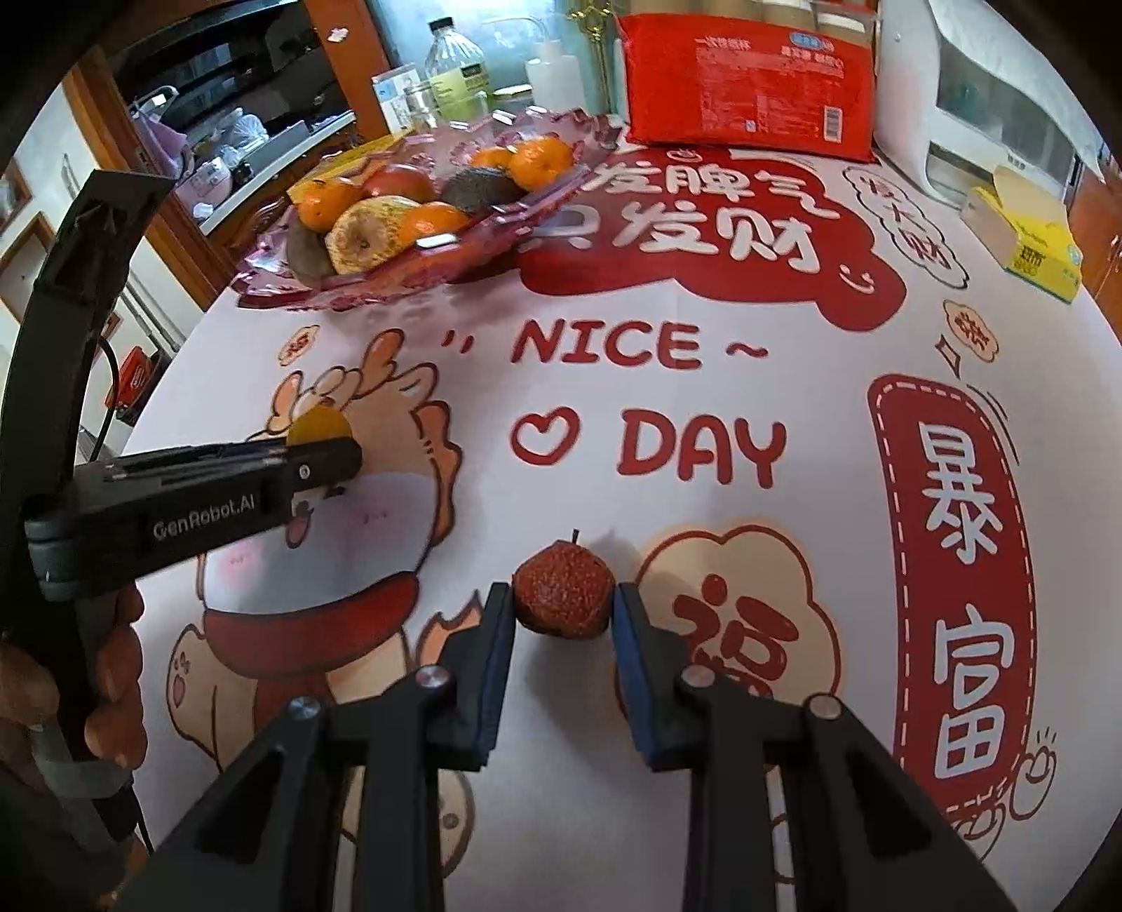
**Compared with 3 in, is the bumpy red fruit located at column 562, row 590 narrower? Answer yes or no.**
yes

**To get to the orange located at column 539, row 159, which way along the depth axis does the bumpy red fruit located at column 562, row 590 move, closer to the camera or farther from it?**
farther

**vertically in the picture, does the orange located at column 539, row 159 go down or up to reach the bumpy red fruit located at column 562, row 590?**
down

**Depth from the camera, the bumpy red fruit located at column 562, row 590 as reference: is the dark avocado located at column 473, row 191 closer or farther?**
farther

**To put the dark avocado located at column 473, row 191 at the bumpy red fruit located at column 562, row 590, which way in the frame must it move? Answer with up or down.**
down

